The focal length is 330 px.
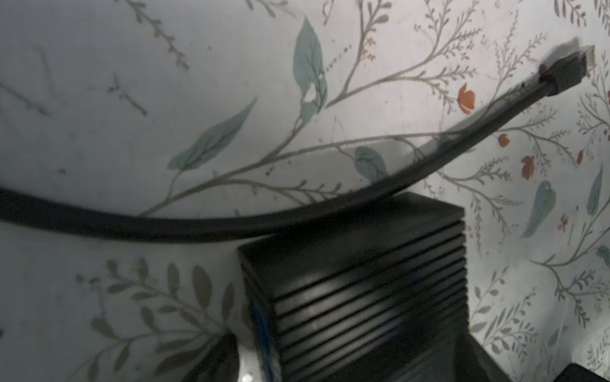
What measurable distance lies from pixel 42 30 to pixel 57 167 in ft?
0.093

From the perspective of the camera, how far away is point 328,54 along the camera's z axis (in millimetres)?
103

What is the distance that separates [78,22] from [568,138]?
21.8 cm

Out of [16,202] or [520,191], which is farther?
[520,191]

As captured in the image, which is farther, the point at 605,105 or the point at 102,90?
the point at 605,105

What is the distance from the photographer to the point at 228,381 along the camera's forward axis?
9.4 centimetres

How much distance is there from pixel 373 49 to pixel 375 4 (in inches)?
0.56

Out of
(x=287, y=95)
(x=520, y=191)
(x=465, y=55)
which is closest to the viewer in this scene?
(x=287, y=95)

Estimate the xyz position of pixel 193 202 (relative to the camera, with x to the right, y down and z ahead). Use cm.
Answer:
(-3.0, 0.2, 9.4)

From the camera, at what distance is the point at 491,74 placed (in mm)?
134

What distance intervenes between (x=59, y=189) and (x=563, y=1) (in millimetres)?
222

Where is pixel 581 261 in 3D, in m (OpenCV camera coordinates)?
(0.172, 0.041, 0.186)

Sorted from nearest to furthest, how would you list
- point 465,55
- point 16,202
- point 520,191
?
point 16,202 → point 465,55 → point 520,191

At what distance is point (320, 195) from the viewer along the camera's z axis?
0.358ft

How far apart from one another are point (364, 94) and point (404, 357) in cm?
7.9

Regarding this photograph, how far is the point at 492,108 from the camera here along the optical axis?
13.7 cm

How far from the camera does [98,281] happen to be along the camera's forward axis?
0.291ft

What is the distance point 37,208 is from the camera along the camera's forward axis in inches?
3.17

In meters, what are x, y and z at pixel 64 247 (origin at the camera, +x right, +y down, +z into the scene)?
(-0.055, 0.012, 0.085)

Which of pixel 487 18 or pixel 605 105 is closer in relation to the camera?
pixel 487 18

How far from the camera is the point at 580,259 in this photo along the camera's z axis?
18.5 centimetres

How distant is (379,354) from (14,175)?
9.6 centimetres

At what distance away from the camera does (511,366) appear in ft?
0.548
